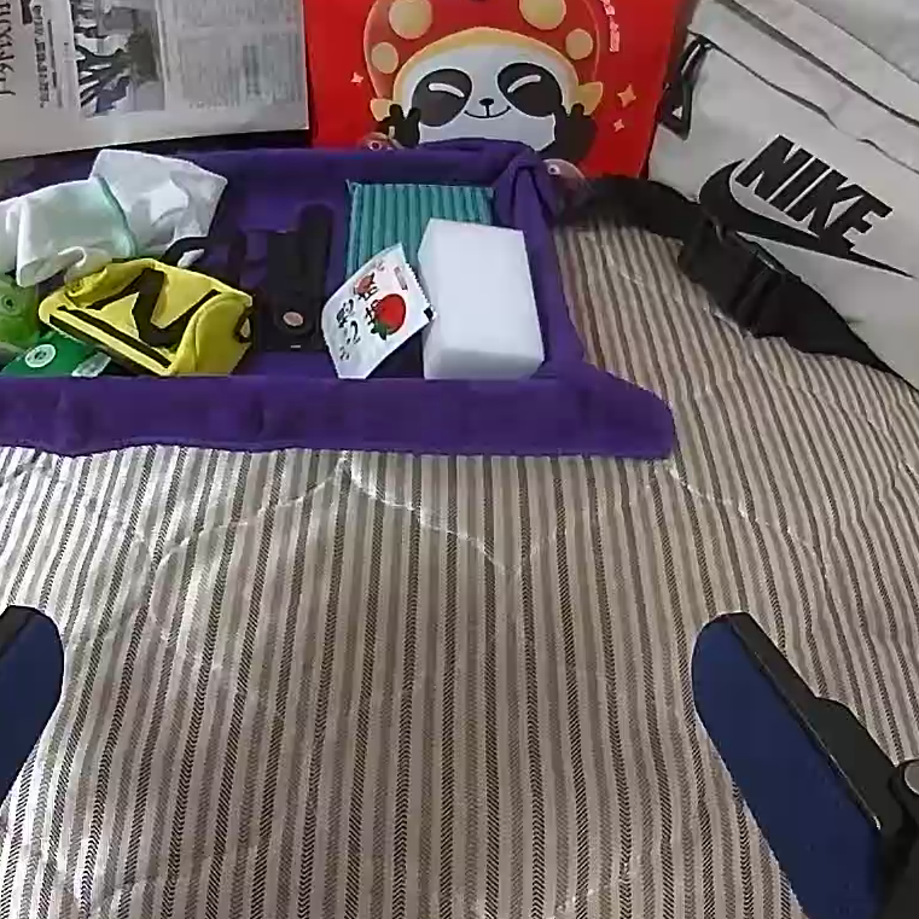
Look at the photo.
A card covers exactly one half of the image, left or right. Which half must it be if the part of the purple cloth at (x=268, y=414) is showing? right
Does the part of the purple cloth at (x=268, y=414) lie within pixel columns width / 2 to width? no
